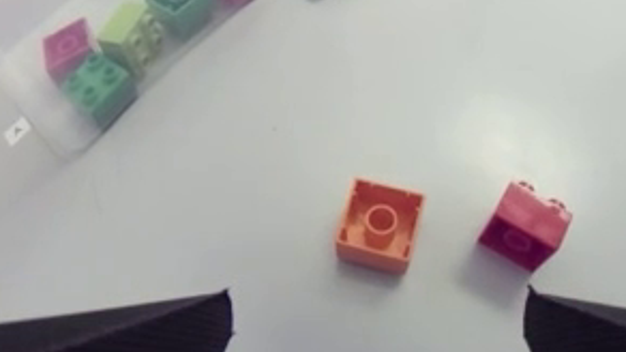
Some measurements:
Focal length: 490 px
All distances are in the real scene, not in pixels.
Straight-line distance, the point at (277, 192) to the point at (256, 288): 49 millimetres.
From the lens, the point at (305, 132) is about 251 millimetres away.
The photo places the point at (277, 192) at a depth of 236 millimetres.
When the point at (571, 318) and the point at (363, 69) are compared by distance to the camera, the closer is the point at (571, 318).
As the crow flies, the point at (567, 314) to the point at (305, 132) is 184 millimetres.
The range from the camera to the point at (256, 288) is 214 millimetres.
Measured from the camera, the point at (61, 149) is 254 millimetres away.
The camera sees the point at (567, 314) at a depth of 82 millimetres.
